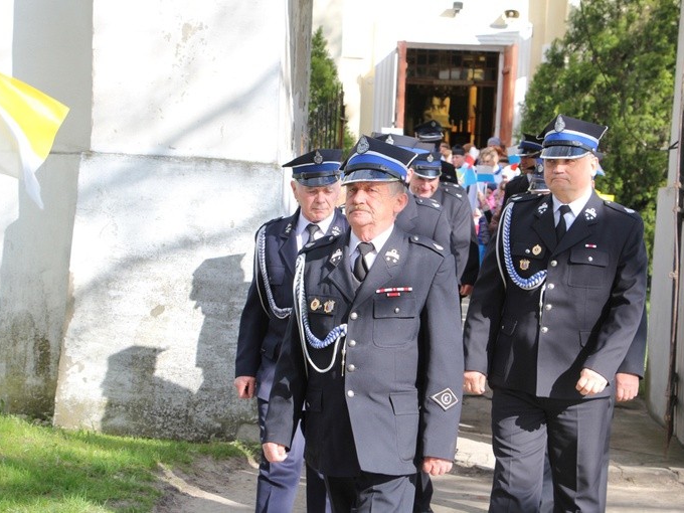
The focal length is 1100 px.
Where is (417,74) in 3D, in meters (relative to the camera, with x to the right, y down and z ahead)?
(1.47, -3.52, 21.24)

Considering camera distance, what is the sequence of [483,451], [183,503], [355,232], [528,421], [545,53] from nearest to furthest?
[355,232]
[528,421]
[183,503]
[483,451]
[545,53]

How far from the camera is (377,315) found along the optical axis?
4191 millimetres

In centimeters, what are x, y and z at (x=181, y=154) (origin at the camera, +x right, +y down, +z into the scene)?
(-102, -65, 698)

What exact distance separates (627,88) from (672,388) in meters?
7.63

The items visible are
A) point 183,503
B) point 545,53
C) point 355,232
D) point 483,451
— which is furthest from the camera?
point 545,53

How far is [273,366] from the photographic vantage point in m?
5.57

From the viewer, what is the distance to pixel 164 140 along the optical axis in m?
6.99

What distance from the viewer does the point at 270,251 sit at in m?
5.70

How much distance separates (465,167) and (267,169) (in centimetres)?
938

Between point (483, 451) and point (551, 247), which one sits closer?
point (551, 247)

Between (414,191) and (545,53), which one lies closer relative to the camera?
(414,191)

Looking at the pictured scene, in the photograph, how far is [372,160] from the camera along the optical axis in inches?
169

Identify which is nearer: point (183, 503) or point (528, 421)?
point (528, 421)

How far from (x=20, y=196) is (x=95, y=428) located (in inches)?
63.6

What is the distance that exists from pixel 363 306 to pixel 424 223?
2.91 m

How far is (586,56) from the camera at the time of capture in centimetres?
1511

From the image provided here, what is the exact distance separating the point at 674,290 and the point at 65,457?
4.03 meters

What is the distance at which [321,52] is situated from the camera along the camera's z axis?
19393 millimetres

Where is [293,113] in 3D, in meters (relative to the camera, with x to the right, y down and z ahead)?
(-0.39, -1.16, 8.88)

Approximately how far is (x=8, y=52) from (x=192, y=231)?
5.66ft

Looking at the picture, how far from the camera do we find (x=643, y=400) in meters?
9.07

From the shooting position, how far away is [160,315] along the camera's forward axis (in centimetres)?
691
